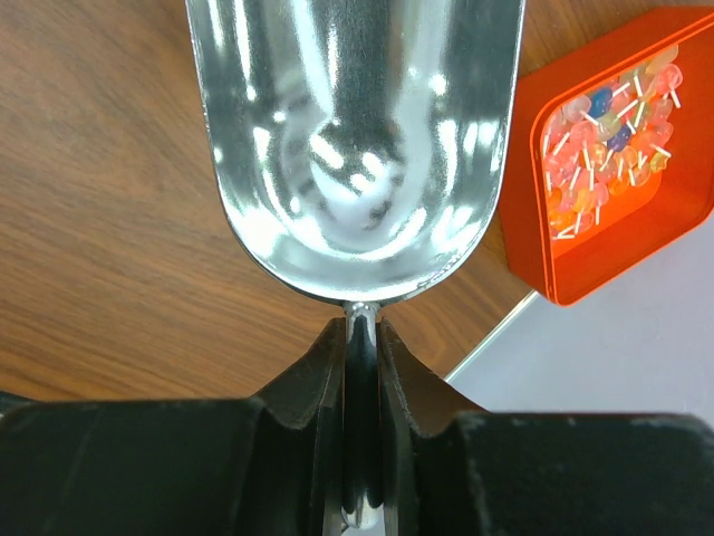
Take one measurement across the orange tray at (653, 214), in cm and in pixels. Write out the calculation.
Physical span ≈ 19.8 cm
Edges: (606, 35), (606, 281)
Span in the image = 281 - 35 = 246 px
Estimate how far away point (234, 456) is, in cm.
3.2
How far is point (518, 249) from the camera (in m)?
0.379
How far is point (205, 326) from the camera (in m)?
0.322
